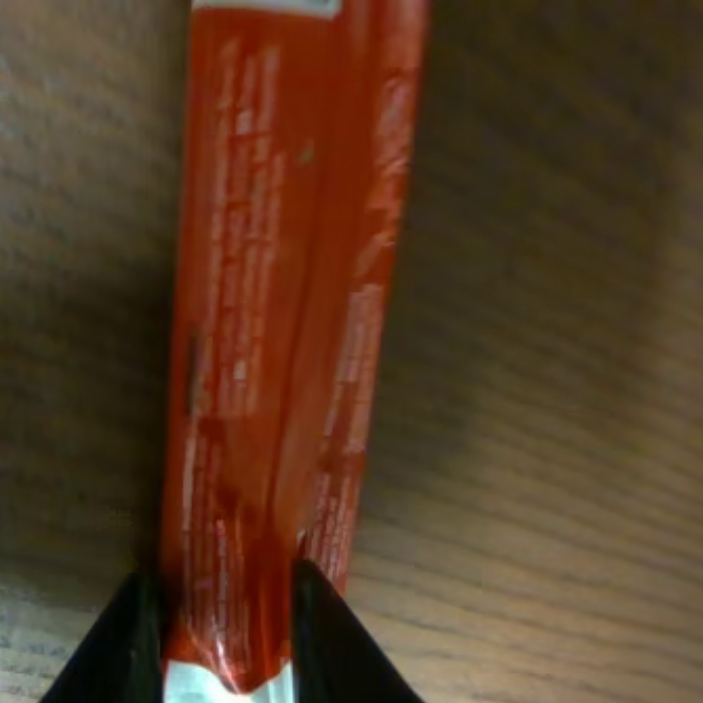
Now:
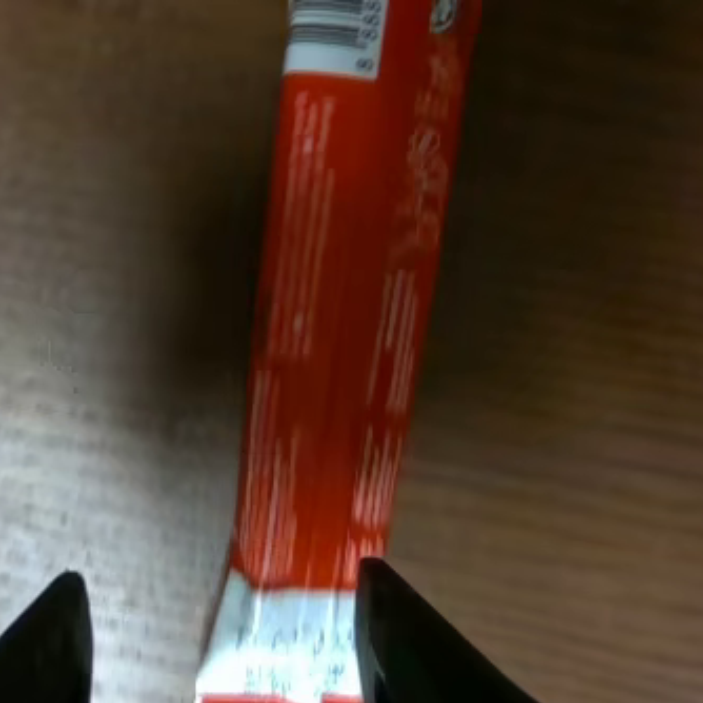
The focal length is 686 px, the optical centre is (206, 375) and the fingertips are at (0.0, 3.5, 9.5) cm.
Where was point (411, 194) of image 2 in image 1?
[379, 180]
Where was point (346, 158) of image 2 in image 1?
[299, 134]
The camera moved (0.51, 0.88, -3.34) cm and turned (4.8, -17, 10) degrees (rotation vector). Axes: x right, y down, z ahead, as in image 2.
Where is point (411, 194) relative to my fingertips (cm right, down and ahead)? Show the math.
Same point in image 1: (379, 180)
Lens distortion: small
With the camera's turn undone = (379, 180) rotated by (-4.8, 17, -10) degrees = (575, 173)
Parallax in x = 575 − 411 = 164 px
Pixels from centre = 575 − 206 = 369 px
Depth = (focal length × move right − pixels from centre × move ahead) ÷ parallax = (686 × 0.51 − 369 × (-3.34)) ÷ 164 = (349.86 − (-1232.46)) ÷ 164 = 1582.32 ÷ 164 = 9.6 cm
Right of the camera = (x − centre x) × depth ÷ focal length = (411 − 206) × 9.6 ÷ 686 = 2.9 cm
Down from the camera = (y − centre y) × depth ÷ focal length = (194 − 375) × 9.6 ÷ 686 = -2.5 cm
From the fingertips = (right, down, depth) − fingertips = (2.9, -2.5, 9.6) − (0.0, 3.5, 9.5) = (2.9, -6.0, 0.1) cm
Is that point where the fingertips would close? no
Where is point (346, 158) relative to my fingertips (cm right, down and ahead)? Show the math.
Same point in image 1: (299, 134)
Lens distortion: small
With the camera's turn undone = (299, 134) rotated by (-4.8, 17, -10) degrees = (472, 149)
Parallax in x = 472 − 346 = 126 px
Pixels from centre = 472 − 206 = 266 px
Depth = (focal length × move right − pixels from centre × move ahead) ÷ parallax = (686 × 0.51 − 266 × (-3.34)) ÷ 126 = (349.86 − (-888.44)) ÷ 126 = 1238.3 ÷ 126 = 9.8 cm
Right of the camera = (x − centre x) × depth ÷ focal length = (346 − 206) × 9.8 ÷ 686 = 2.0 cm
Down from the camera = (y − centre y) × depth ÷ focal length = (158 − 375) × 9.8 ÷ 686 = -3.1 cm
From the fingertips = (right, down, depth) − fingertips = (2.0, -3.1, 9.8) − (0.0, 3.5, 9.5) = (2.0, -6.6, 0.3) cm
Is that point where the fingertips would close? no
